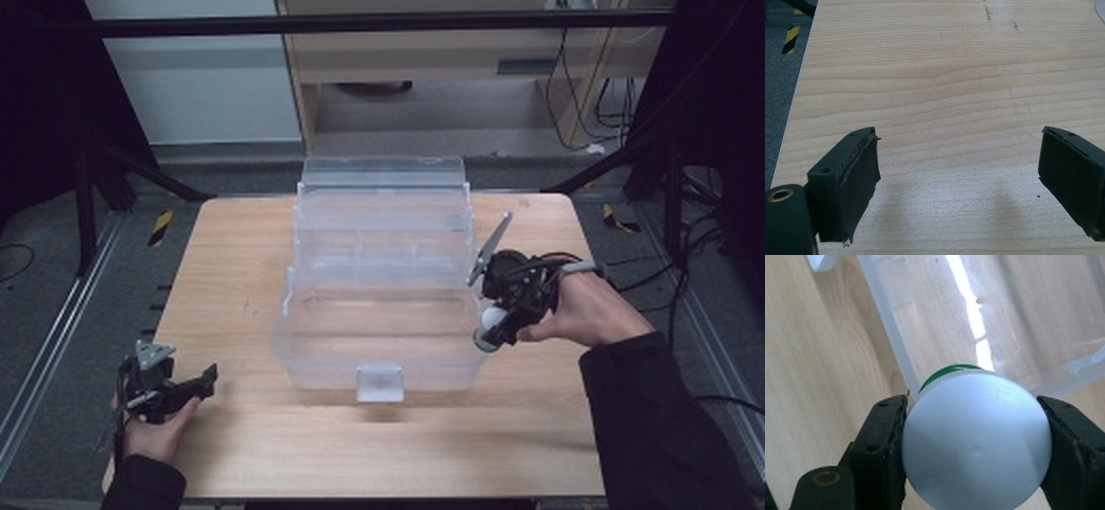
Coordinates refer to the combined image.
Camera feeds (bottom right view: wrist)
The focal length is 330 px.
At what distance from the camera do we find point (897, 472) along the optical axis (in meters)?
0.081

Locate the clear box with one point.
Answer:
(955, 265)

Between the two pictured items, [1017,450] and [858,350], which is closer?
[1017,450]

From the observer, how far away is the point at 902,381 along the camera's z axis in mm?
275

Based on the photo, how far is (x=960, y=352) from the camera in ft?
0.905

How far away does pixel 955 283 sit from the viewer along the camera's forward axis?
0.905 ft

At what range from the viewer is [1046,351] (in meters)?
0.278

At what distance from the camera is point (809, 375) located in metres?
0.274

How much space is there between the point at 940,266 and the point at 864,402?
12.9cm

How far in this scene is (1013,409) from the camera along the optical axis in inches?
3.29

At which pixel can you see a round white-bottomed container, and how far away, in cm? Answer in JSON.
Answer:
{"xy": [978, 442], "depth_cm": 8.3}

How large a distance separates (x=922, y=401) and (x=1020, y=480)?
0.033 meters

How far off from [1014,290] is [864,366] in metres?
0.139

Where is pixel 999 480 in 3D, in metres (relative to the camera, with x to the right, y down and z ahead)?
(0.017, 0.025, 0.083)

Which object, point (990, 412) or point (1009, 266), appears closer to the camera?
point (990, 412)

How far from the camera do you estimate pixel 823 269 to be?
8.73 inches

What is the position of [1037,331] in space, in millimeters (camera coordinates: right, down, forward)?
(86, -42, 277)
